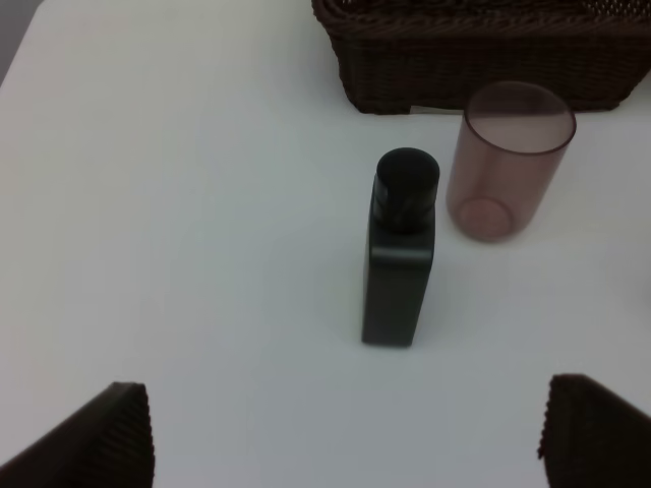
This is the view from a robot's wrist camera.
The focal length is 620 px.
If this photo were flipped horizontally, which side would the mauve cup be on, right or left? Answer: left
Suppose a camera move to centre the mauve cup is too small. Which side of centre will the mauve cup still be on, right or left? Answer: right
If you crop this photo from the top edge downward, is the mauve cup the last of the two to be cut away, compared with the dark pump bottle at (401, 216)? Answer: no
